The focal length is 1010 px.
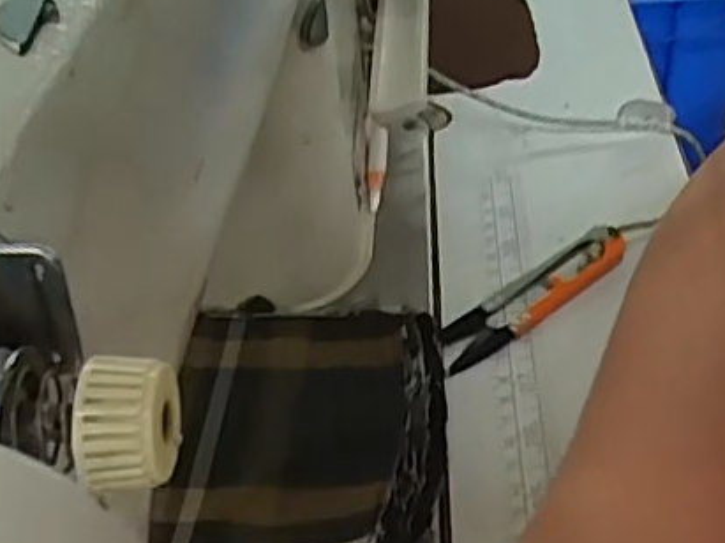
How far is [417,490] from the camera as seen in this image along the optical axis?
33.4 centimetres

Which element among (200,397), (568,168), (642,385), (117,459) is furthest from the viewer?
(568,168)

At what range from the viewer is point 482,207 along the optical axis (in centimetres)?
45.5

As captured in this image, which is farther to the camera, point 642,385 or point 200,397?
point 200,397

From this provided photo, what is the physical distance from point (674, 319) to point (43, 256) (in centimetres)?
25.4

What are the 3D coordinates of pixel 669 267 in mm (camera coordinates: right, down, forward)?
(106, -1, 345)

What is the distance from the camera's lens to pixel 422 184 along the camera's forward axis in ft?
1.558

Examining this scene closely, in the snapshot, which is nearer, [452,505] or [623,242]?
[452,505]

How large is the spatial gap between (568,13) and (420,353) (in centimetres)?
28.8

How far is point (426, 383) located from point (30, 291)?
256mm

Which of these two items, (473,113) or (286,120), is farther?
(473,113)

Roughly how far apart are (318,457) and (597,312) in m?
0.133

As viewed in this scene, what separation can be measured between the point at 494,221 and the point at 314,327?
4.16 inches

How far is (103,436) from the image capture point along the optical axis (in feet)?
0.358

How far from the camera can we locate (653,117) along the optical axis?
0.476m

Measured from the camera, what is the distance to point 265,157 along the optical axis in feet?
1.210

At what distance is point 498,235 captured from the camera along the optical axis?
0.442 m

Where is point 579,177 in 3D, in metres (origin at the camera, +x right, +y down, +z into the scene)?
(0.102, -0.044, 0.468)

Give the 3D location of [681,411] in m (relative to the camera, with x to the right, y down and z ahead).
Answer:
(0.096, 0.042, 0.301)

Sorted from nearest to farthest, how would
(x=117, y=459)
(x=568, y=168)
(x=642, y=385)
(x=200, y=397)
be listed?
(x=117, y=459) → (x=642, y=385) → (x=200, y=397) → (x=568, y=168)

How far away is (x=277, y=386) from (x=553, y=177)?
175 mm

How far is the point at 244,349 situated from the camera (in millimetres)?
384

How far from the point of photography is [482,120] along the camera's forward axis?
0.485m
